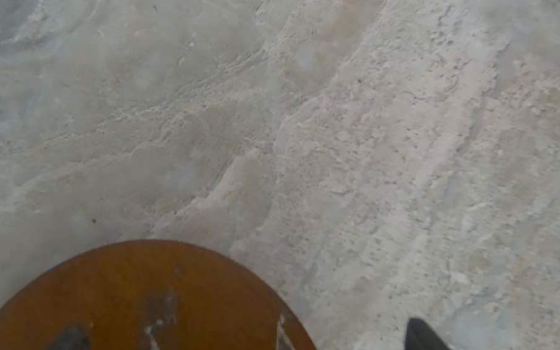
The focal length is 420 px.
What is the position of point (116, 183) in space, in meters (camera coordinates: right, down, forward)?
(-0.053, 0.002, 0.131)

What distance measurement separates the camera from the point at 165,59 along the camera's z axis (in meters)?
0.14

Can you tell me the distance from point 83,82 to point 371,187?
10.4cm

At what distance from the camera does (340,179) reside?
0.483 ft

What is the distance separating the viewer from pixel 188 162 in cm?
13.7

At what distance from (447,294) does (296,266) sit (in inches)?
2.00

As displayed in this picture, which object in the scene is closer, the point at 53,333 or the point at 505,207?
the point at 53,333

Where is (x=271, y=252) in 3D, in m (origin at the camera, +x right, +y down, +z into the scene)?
(-0.003, 0.022, 0.139)

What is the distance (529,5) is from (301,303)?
0.14 m

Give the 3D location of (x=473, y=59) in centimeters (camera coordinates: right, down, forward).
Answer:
(7.4, -4.3, 16.5)

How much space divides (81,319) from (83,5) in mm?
97

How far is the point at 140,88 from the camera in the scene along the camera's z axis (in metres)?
0.14

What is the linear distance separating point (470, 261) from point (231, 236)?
0.266ft

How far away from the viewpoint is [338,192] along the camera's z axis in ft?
0.48

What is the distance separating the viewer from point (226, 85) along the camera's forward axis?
0.470 ft

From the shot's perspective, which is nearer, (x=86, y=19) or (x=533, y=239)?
(x=86, y=19)

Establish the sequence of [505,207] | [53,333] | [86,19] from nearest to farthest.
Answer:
[53,333] < [86,19] < [505,207]

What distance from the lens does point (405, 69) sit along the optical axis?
15.8 centimetres

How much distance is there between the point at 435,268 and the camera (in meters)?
0.15

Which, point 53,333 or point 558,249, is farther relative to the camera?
point 558,249

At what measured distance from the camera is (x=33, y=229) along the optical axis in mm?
124

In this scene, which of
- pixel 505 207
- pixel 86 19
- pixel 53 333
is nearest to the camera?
pixel 53 333

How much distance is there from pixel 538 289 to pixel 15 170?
0.578 feet
